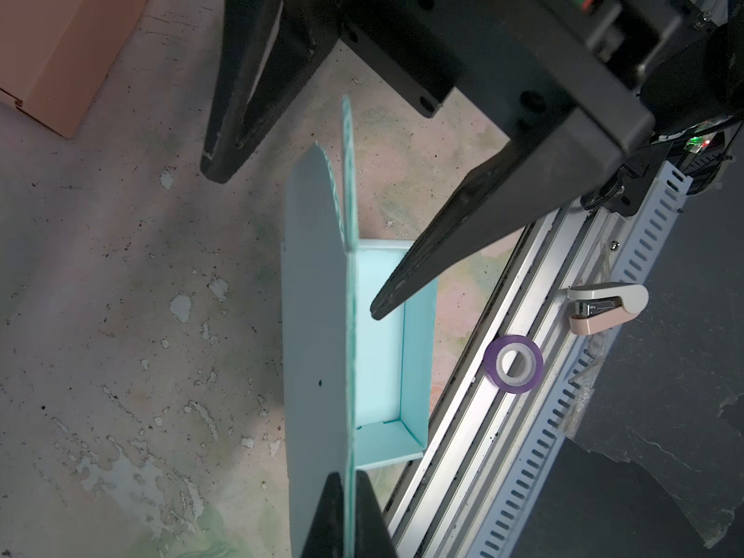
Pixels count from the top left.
<question>Right or left: which direction should I push the stapler to close its gap with the photo's centre line?</question>
<answer>Left</answer>
<question>If the camera swivels sideways, in which direction, left or right, does the stapler get centred before it is lost?</question>
<answer>Right</answer>
